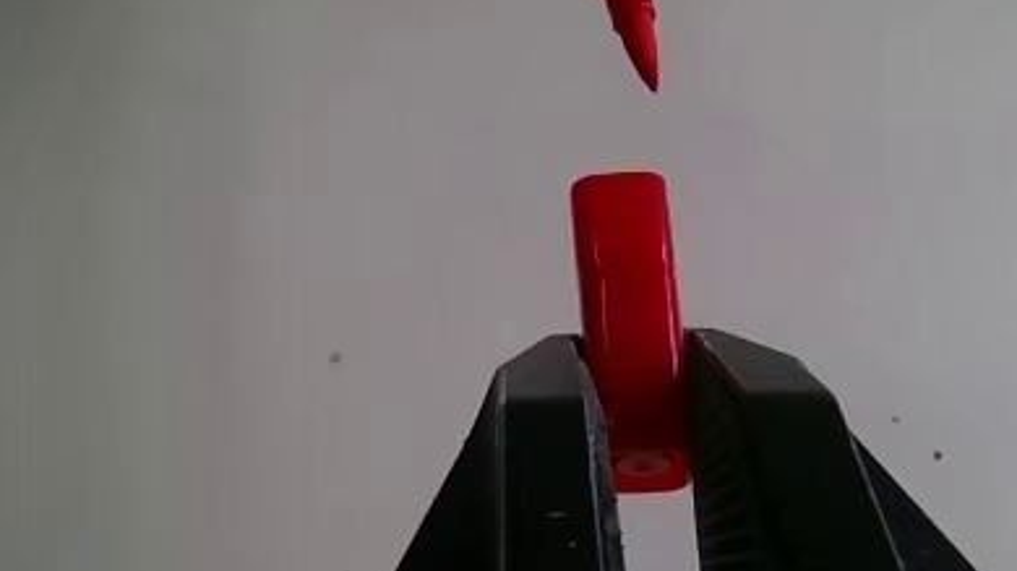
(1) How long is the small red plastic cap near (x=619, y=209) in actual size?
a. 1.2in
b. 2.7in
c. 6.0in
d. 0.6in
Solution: a.
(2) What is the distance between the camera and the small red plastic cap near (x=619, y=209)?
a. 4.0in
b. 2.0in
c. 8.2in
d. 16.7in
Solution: a.
